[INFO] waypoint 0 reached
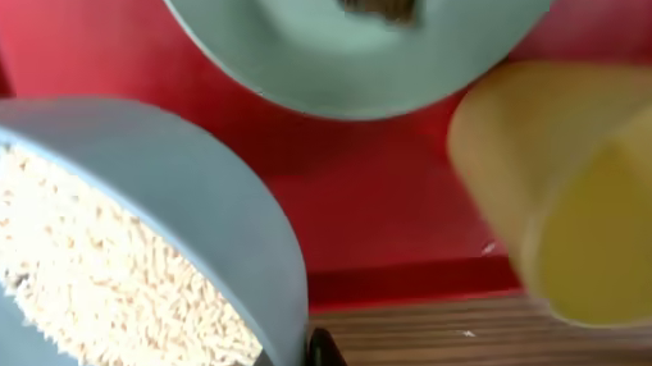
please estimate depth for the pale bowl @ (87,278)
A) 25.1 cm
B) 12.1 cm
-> B) 12.1 cm
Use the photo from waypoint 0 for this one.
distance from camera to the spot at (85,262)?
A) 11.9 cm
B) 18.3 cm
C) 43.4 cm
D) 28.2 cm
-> A) 11.9 cm
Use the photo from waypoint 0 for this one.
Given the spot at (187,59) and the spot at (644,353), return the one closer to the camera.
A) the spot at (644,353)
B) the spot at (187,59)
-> B) the spot at (187,59)
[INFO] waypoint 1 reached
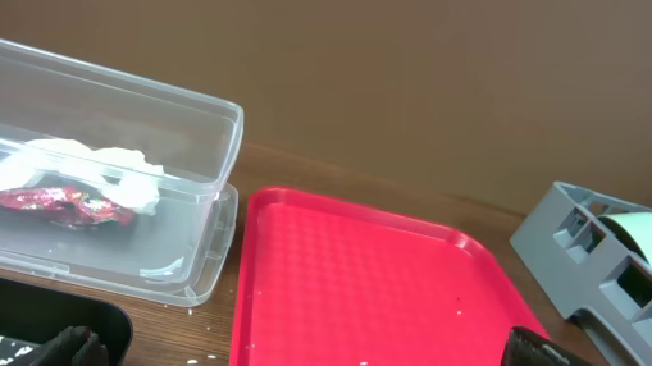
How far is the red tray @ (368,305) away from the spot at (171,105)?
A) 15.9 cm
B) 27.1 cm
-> B) 27.1 cm
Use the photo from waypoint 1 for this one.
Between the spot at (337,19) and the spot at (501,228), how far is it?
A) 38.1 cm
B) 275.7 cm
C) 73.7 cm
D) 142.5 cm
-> A) 38.1 cm
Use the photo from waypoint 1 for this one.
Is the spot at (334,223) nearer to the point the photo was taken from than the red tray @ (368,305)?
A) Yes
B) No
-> B) No
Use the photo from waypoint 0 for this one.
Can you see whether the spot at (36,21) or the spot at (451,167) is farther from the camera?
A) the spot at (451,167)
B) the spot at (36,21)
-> A) the spot at (451,167)
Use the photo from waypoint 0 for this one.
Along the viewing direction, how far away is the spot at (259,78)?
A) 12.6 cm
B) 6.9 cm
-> A) 12.6 cm
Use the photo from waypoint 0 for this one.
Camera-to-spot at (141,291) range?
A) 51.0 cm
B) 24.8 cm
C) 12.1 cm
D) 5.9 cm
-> C) 12.1 cm
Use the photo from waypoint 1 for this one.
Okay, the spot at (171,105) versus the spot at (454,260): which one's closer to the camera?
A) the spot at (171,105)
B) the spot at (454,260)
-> A) the spot at (171,105)
